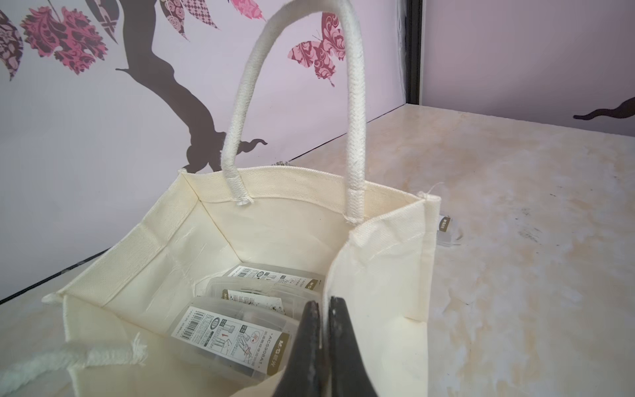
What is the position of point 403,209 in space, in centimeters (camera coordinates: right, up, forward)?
(4.5, -1.0, 12.0)

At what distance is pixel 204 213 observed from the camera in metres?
0.241

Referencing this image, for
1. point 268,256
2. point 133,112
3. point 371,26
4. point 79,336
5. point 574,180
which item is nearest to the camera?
point 79,336

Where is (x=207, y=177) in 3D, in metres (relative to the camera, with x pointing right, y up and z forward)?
(-0.109, 0.012, 0.215)

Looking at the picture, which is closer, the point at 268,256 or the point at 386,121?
the point at 268,256

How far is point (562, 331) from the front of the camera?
18.8 centimetres

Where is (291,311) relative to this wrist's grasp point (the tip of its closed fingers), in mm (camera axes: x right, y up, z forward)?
(-26, -50, 104)

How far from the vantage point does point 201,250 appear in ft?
0.789

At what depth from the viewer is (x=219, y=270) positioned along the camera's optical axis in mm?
256

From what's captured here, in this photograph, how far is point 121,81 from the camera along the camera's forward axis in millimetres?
382

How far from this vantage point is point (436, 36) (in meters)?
0.608

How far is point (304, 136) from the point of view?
599 mm

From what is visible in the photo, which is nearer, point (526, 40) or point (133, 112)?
point (133, 112)

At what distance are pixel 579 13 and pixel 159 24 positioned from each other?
2.426 ft

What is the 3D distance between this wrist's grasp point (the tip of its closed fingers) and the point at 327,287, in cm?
1.2

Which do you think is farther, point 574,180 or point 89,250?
point 89,250

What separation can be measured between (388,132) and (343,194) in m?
0.439

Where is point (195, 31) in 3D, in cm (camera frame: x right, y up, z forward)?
(-23.2, 27.6, 41.1)

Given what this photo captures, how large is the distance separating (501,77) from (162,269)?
28.87 inches

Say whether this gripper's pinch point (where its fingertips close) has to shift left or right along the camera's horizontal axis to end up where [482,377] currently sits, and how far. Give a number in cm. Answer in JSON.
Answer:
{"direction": "right", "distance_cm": 12.8}

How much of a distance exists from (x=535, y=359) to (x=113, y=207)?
25.16 inches

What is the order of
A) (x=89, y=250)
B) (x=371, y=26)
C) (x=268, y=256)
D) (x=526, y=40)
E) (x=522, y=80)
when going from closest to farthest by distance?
(x=268, y=256), (x=89, y=250), (x=526, y=40), (x=522, y=80), (x=371, y=26)

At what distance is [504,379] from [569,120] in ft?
1.775

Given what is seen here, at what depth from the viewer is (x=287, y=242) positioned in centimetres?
22.9

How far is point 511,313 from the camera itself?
0.205 meters

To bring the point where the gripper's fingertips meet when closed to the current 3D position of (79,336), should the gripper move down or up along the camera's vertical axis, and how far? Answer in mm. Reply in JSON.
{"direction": "down", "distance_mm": 37}

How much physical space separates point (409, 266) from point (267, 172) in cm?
12.6
